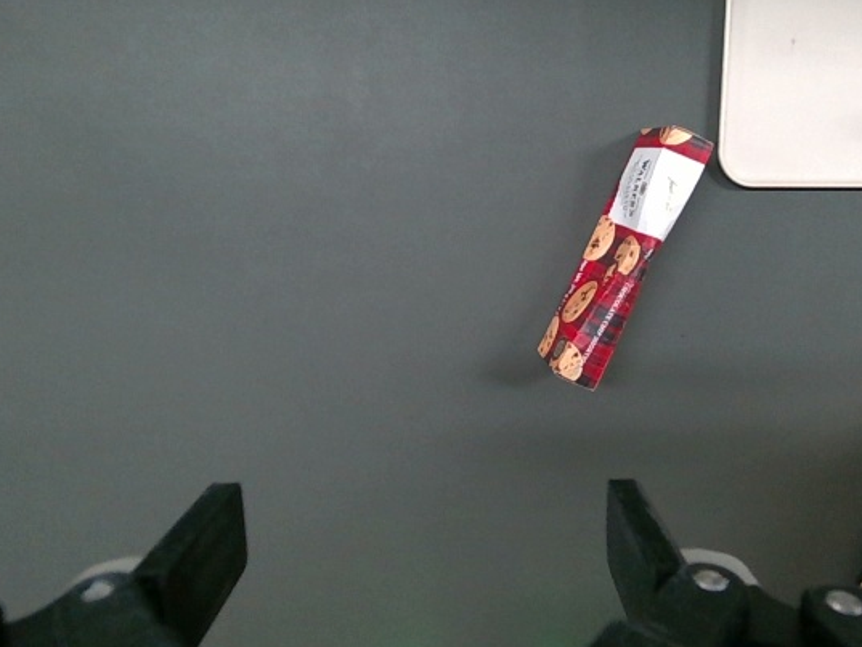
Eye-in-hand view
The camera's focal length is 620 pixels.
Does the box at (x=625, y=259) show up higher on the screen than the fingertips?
Yes.
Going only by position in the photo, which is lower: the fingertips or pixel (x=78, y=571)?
Pixel (x=78, y=571) is lower in the photo.
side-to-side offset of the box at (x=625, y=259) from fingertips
Roughly 15.2 cm to the right.
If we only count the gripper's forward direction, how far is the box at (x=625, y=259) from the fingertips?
38.4 cm from the fingertips.
